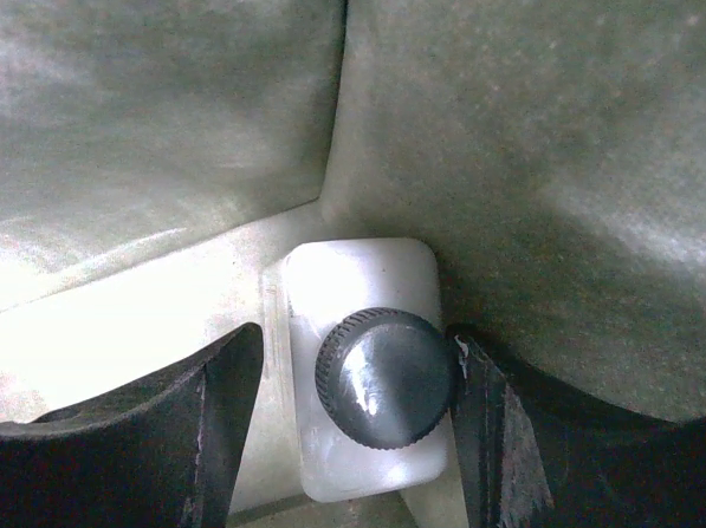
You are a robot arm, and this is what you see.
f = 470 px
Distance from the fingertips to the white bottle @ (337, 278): 22 mm.
